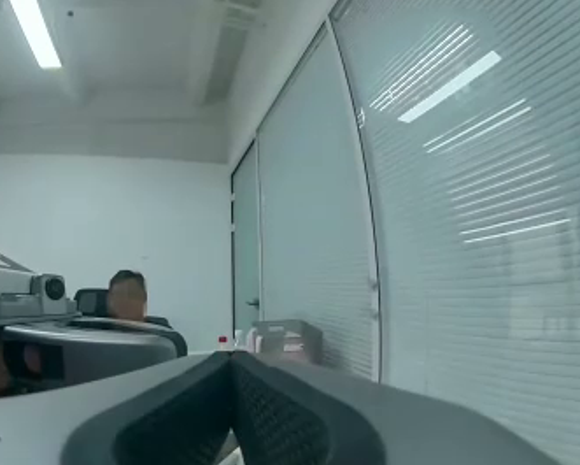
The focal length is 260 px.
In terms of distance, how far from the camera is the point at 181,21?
1832mm

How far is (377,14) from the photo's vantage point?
31.38 inches

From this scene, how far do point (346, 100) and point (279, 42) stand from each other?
97.1cm

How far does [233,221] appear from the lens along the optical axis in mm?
2608

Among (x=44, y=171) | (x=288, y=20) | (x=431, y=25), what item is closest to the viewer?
(x=431, y=25)

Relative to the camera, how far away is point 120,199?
226.7cm

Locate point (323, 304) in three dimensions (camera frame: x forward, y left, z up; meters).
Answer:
(1.126, -0.145, -0.303)

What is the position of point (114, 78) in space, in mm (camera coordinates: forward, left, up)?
(2216, 1850, 1714)

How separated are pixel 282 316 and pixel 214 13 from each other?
2.33 m

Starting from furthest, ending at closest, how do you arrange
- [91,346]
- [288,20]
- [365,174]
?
[288,20] > [365,174] > [91,346]

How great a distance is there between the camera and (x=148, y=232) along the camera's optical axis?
2343 mm

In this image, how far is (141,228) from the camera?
2318mm

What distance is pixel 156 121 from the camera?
253.2 centimetres

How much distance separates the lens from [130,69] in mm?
2181

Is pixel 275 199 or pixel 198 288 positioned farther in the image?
pixel 198 288

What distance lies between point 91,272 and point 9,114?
7.159 feet

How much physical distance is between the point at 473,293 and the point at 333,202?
62.6 centimetres

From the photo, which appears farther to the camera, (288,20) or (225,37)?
(225,37)

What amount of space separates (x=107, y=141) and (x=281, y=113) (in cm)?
200.6

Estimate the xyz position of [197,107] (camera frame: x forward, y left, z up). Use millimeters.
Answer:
(2755, 1037, 1458)

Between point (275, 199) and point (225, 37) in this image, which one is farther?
point (225, 37)

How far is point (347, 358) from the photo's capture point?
3.137 feet

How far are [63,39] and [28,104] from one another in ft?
3.59
